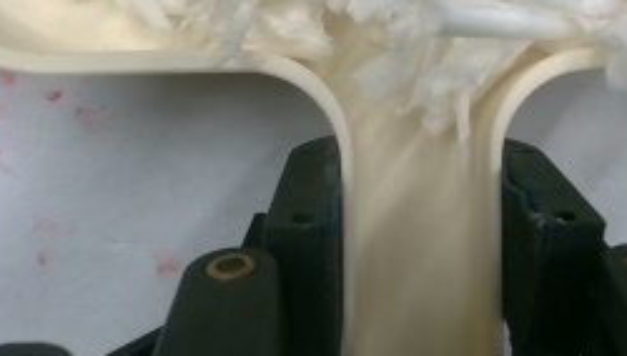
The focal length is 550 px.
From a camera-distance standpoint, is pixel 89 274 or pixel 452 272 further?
pixel 89 274

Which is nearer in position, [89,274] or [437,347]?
[437,347]

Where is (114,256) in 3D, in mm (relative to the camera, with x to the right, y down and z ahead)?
(-40, 16, 115)

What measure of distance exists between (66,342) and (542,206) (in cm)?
10.0

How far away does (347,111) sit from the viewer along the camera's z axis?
0.085 meters

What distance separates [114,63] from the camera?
79 mm

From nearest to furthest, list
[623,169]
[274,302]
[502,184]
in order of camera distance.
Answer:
[274,302], [502,184], [623,169]

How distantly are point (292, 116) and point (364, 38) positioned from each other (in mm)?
30

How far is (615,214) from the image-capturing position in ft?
0.344

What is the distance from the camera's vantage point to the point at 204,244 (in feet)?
0.371

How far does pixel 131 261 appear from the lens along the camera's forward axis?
0.376 feet

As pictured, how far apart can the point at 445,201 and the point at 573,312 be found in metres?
0.027

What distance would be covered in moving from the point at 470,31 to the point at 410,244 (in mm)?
34

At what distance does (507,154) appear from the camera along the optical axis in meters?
0.080

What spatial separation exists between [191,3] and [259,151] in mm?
32

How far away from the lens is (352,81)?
8.4 centimetres

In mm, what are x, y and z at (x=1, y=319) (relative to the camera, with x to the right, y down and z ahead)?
(-63, 29, 118)

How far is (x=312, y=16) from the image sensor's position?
3.25 inches

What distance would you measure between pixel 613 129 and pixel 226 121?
0.252 feet

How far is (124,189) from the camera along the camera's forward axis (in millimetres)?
113

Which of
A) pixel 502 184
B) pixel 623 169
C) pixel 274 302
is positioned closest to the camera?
pixel 274 302

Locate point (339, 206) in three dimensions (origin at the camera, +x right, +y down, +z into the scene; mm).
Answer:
(4, 4, 74)

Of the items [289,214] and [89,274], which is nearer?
[289,214]
